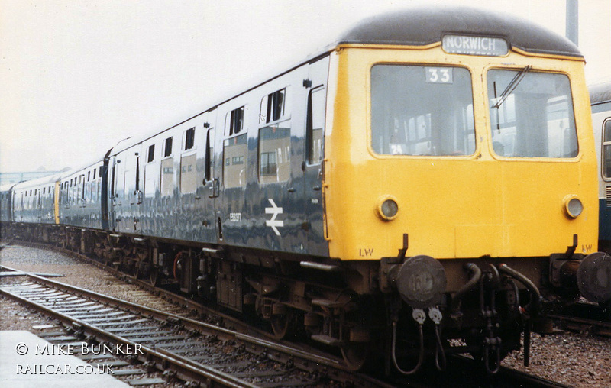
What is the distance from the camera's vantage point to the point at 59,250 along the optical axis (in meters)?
28.4

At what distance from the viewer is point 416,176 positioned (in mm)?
5602

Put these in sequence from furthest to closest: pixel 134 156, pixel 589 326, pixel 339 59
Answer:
pixel 134 156 > pixel 589 326 > pixel 339 59

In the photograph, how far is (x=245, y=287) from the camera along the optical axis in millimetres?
8914

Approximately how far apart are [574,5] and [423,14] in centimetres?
874

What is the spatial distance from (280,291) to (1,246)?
2782 cm

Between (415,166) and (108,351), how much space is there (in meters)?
4.74

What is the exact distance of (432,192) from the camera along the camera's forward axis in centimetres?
564

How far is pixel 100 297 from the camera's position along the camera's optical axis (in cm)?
1255

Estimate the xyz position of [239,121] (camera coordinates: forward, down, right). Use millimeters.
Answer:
(8047, -852, -780)

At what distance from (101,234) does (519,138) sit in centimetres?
1631

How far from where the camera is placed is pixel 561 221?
5.93 m

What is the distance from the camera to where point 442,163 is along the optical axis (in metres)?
5.68

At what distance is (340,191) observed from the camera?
5445 millimetres

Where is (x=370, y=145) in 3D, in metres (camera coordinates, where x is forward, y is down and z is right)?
(5.56, -0.40, 0.53)

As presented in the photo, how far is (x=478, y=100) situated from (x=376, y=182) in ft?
3.87

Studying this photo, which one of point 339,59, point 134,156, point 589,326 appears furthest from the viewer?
point 134,156

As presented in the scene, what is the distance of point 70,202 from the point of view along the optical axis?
24.2m

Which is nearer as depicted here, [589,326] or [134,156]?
[589,326]

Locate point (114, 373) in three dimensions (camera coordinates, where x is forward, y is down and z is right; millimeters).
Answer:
(7082, 1868, -1987)

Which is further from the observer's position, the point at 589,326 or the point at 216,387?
the point at 589,326

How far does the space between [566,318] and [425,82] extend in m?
5.72
